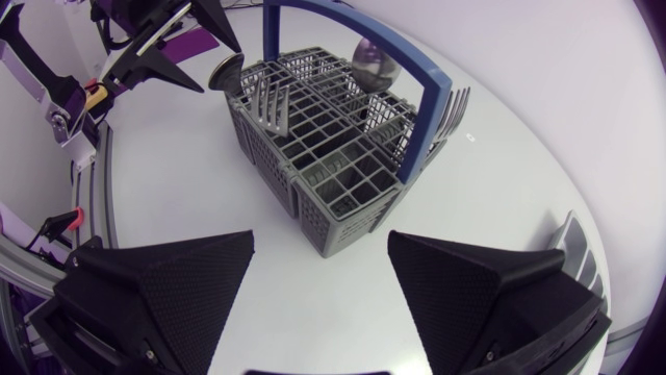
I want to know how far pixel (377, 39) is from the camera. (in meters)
Depth: 0.127m.
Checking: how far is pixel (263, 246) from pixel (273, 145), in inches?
About 5.1in, straight-line.
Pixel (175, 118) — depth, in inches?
The depth is 14.7in.
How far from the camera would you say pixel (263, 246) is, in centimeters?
26.3cm, roughly.
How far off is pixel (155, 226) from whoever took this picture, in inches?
10.2in.
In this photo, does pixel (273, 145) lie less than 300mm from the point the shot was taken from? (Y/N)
Y
